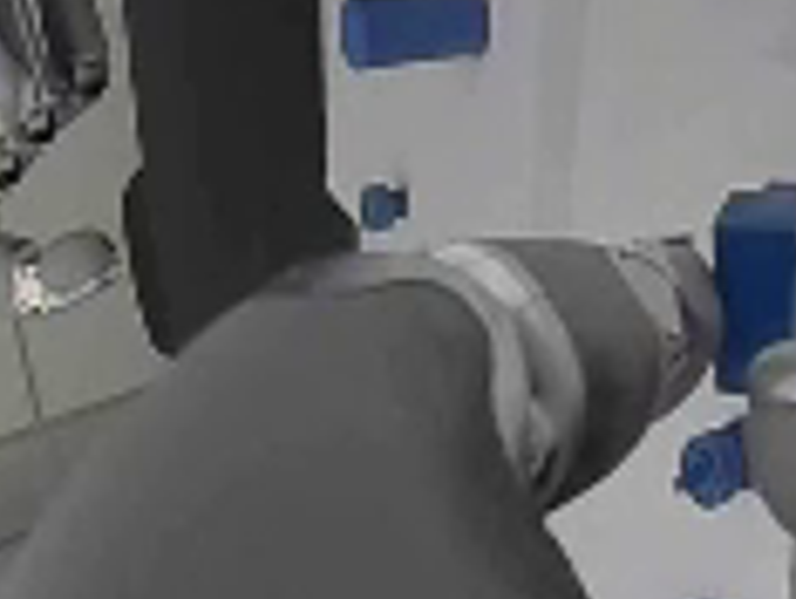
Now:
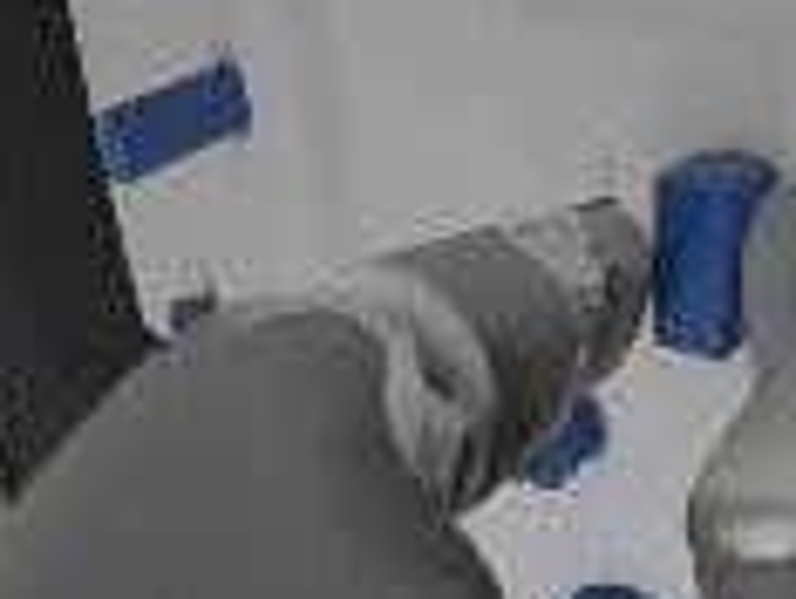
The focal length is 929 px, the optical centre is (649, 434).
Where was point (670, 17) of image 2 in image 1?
out of view
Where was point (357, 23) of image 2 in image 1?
[617, 2]
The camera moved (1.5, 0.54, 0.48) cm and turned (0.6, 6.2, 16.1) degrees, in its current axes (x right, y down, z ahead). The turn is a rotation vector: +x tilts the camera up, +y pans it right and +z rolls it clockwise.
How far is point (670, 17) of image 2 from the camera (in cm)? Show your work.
In image 1: out of view, so can't triangulate
Depth: about 14.0 cm
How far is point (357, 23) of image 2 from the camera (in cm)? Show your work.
In image 1: (617, 2)
Lens distortion: too large to triangulate
Depth: about 19.0 cm
